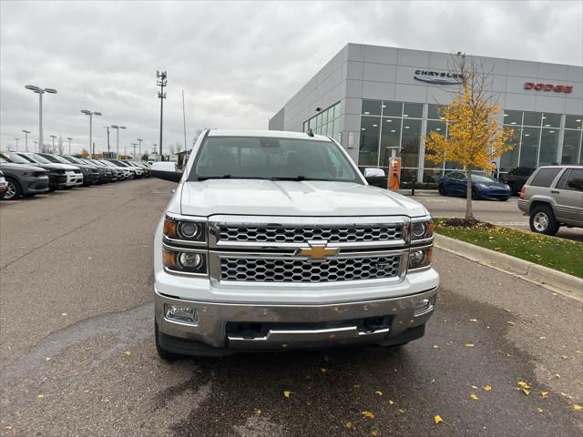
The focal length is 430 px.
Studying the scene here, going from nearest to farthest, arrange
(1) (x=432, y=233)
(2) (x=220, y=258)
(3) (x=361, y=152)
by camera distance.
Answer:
(2) (x=220, y=258)
(1) (x=432, y=233)
(3) (x=361, y=152)

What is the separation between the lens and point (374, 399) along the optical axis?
2.89m

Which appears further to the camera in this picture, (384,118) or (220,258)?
(384,118)

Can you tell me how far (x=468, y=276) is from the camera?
626cm

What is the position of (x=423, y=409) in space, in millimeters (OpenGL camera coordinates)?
(851, -1233, -2799)

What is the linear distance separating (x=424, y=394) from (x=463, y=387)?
0.33 metres

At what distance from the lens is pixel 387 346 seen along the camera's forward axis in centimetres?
294

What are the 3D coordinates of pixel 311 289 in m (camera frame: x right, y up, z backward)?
(0.12, -0.43, -2.61)

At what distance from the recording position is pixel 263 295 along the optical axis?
8.32ft

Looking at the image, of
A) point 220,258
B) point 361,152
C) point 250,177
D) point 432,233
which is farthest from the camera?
point 361,152

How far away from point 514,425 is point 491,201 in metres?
20.8

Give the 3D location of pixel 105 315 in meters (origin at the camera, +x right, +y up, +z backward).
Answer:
(-1.84, -0.96, -4.27)

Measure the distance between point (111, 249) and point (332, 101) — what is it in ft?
84.6

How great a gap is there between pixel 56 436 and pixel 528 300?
4.97 m

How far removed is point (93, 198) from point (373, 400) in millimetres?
16851

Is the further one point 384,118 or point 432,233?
point 384,118

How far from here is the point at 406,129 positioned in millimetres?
29312

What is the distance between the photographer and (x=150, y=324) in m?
4.06

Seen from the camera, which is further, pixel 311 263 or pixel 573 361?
pixel 573 361

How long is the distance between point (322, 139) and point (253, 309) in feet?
9.12

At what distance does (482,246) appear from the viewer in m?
7.94

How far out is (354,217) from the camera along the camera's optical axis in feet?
8.89

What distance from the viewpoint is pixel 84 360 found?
10.9ft
